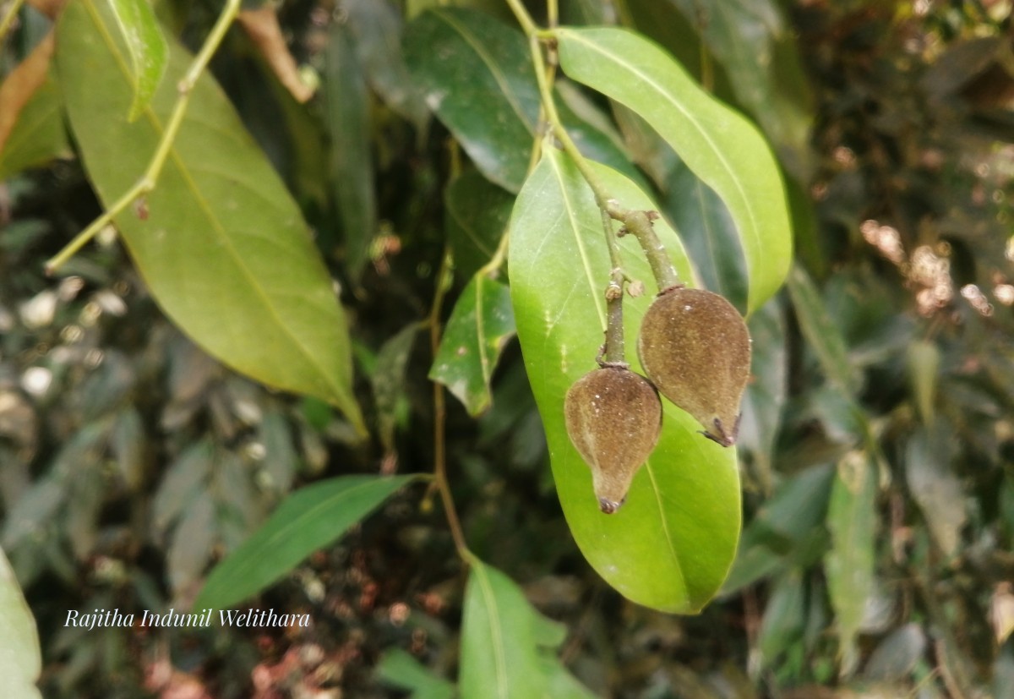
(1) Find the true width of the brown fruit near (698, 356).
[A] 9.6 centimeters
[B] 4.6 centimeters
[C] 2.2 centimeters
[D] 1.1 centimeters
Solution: C
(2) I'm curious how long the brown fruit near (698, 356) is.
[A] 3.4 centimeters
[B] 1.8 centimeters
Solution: A
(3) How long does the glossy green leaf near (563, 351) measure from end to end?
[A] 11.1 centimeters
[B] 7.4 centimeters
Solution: A
